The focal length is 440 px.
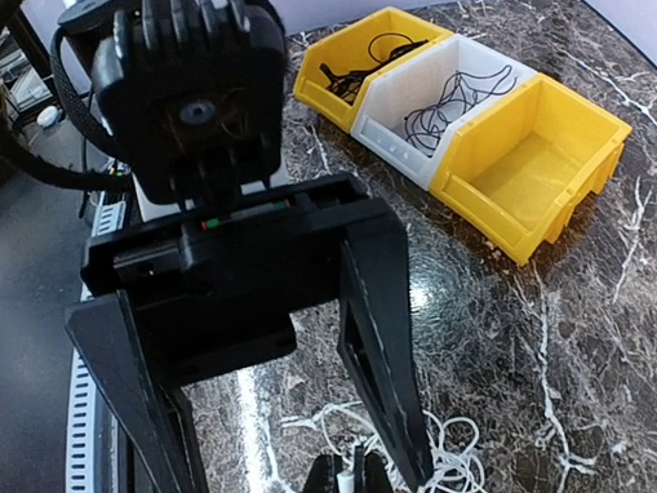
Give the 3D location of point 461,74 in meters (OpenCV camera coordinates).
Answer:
(0.164, -0.214, 0.505)

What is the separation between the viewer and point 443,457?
0.310 m

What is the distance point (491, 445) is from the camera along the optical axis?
12.05 inches

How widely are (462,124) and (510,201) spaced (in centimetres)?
9.7

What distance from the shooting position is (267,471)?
0.330m

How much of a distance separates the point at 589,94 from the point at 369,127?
0.309m

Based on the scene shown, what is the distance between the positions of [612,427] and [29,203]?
0.808 meters

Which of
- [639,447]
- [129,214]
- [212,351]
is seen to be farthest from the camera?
[129,214]

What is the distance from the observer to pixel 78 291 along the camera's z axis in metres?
0.476

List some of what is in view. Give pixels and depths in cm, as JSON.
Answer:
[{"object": "empty yellow bin", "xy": [532, 163], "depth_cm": 44.3}]

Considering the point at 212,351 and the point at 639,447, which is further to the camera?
the point at 639,447

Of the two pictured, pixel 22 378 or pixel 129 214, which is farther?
pixel 129 214

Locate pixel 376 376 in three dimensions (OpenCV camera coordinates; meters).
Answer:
(0.014, 0.038, 0.124)

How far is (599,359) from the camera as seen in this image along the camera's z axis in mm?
320

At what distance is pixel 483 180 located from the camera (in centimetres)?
44.2

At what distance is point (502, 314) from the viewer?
14.34 inches

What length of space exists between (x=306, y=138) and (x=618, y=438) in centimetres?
46.7

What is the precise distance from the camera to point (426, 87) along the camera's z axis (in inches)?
19.38
